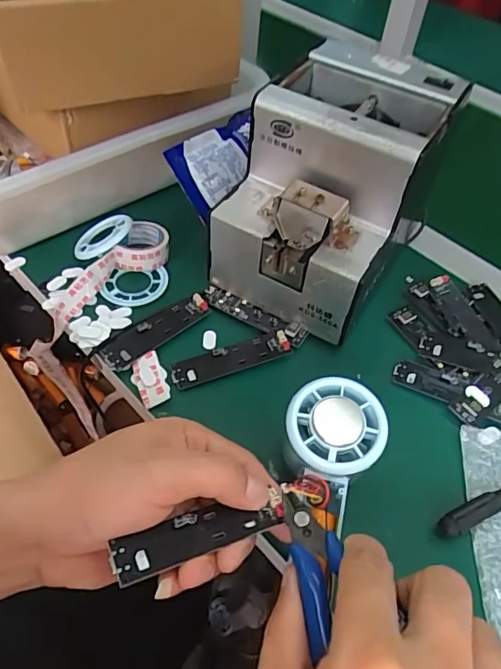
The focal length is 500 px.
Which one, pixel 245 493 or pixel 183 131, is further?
pixel 183 131

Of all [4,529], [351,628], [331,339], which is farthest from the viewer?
[331,339]

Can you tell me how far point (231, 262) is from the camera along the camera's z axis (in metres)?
0.400

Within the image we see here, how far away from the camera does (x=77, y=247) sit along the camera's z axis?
1.451ft

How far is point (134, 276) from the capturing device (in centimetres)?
43.7

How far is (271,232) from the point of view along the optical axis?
365 millimetres

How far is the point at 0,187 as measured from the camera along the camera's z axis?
0.369 meters

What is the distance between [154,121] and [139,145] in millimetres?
27

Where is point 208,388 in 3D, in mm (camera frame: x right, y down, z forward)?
(-31, 40, 369)

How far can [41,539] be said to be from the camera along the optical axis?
0.236 metres

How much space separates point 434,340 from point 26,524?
0.311 m

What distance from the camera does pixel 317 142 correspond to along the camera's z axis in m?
0.349

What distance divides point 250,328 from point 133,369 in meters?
0.098

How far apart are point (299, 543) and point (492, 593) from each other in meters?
0.130

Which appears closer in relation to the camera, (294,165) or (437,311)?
(294,165)

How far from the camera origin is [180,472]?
0.798 ft

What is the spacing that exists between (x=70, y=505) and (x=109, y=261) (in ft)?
0.760

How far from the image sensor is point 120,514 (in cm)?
23.5

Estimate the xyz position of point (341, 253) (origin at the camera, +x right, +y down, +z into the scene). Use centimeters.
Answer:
(6.4, -5.8, 35.4)

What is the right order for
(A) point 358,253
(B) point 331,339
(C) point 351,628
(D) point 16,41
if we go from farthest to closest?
(D) point 16,41 → (B) point 331,339 → (A) point 358,253 → (C) point 351,628

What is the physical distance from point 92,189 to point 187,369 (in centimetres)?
18.8

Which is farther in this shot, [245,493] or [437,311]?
[437,311]

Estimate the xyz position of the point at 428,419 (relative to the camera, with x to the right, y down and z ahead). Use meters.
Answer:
(0.130, 0.062, 0.366)
